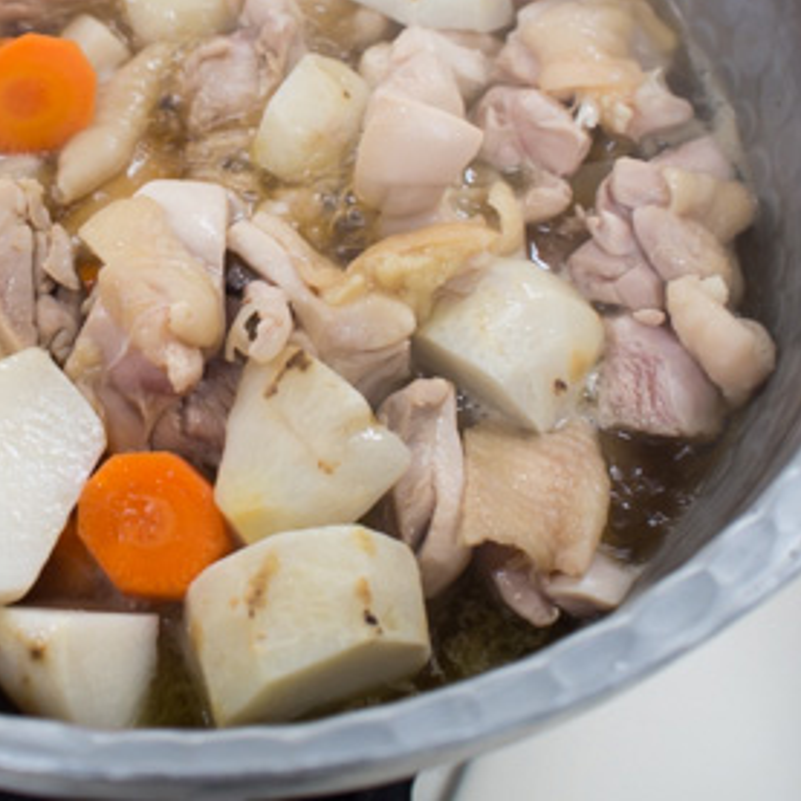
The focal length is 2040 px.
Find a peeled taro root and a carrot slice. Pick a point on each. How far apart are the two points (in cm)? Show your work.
Peeled taro root: at (305, 623), depth ≈ 36.9 cm
Carrot slice: at (151, 524), depth ≈ 39.3 cm
Offset across the image ≈ 3.2 cm
Depth offset = 39.3 - 36.9 = 2.4 cm
Straight-line distance = √(offset across the image² + depth offset²) = √(3.2² + 2.4²) = 4.0 cm
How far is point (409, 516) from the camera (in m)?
0.399
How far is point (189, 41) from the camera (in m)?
0.470
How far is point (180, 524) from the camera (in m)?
0.395
